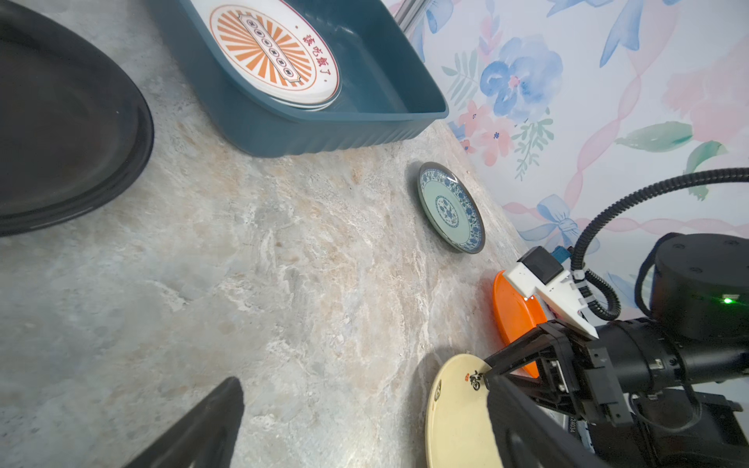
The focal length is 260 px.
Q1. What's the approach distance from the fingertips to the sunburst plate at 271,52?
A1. ~27.7 cm

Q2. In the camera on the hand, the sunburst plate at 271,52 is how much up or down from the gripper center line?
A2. up: 12.8 cm

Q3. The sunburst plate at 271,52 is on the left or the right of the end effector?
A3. left

